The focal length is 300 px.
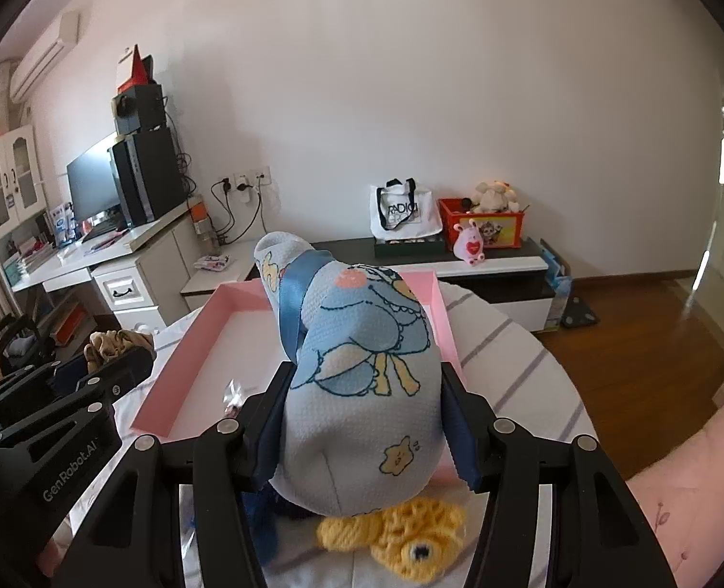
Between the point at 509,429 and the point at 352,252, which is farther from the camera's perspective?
the point at 352,252

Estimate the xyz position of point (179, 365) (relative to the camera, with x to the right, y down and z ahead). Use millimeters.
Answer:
(-212, 83, 291)

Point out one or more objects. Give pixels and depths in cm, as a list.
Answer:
- striped cover (520,378): 26.7 cm
- yellow crochet fish (406,536): 13.6 cm

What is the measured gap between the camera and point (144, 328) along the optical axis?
3.447 feet

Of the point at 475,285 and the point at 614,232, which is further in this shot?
the point at 614,232

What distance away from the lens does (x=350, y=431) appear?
77mm

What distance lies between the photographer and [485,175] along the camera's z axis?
1.24m

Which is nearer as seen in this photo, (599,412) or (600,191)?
(599,412)

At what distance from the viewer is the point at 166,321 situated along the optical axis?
104.1cm

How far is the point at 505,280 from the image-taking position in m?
1.16

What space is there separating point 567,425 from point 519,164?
1359 millimetres

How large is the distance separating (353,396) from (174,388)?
29.4 centimetres

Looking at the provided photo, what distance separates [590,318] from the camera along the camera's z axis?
51.72 inches

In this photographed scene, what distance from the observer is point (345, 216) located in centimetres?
136.6

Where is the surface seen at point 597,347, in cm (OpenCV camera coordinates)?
(124.1, 28.2, 117.5)

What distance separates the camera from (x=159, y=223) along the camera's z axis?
100.4cm

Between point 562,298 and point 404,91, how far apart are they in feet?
3.88

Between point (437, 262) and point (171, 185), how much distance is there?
4.107 ft
